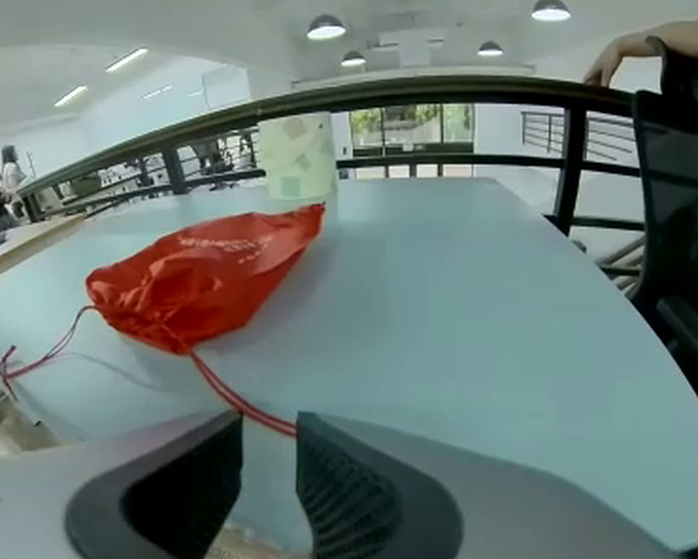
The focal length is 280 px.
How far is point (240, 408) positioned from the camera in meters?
0.173

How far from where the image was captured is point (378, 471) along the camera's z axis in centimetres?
6.7

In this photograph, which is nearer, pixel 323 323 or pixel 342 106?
pixel 323 323

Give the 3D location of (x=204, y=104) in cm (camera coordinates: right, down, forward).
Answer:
(-262.5, -343.6, 440.7)

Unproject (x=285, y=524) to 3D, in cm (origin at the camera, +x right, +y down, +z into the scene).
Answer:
(-2.4, 12.2, 11.3)

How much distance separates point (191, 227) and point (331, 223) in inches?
9.23

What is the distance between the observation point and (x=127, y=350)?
21.1 centimetres

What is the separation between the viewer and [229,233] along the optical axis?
15.48 inches

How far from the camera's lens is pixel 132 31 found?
174.7 cm

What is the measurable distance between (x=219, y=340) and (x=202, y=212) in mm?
507

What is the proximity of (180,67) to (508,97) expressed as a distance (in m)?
5.811

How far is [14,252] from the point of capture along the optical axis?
610 mm

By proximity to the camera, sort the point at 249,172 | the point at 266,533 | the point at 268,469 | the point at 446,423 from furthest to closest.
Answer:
1. the point at 249,172
2. the point at 446,423
3. the point at 268,469
4. the point at 266,533

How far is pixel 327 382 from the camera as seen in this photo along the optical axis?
0.642 ft

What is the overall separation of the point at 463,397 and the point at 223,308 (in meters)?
0.194

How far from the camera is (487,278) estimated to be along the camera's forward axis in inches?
12.20

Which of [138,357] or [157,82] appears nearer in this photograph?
[138,357]

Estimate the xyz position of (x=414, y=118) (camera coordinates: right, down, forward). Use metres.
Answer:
(1.479, -3.308, 5.526)

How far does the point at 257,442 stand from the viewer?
0.501ft

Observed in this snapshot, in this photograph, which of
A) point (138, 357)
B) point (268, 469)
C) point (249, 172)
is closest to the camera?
point (268, 469)

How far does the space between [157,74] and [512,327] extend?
253.49 inches

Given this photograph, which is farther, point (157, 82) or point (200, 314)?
point (157, 82)

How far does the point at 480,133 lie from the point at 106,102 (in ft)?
25.540
